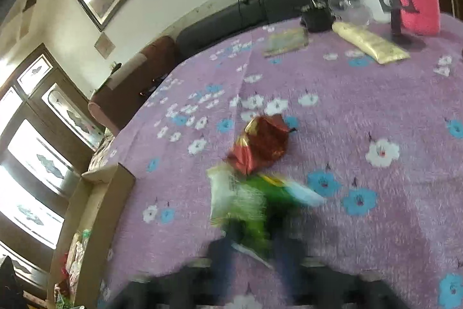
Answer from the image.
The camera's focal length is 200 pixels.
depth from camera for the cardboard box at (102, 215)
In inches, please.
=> Roughly 7.6in.
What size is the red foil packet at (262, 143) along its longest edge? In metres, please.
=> Around 0.052m, longest side.
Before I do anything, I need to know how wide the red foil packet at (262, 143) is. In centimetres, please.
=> Around 3.4cm across.
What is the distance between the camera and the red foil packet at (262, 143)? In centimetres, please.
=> I'd estimate 14.3cm.
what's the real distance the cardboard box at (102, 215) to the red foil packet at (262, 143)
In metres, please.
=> Around 0.221m, point to point.
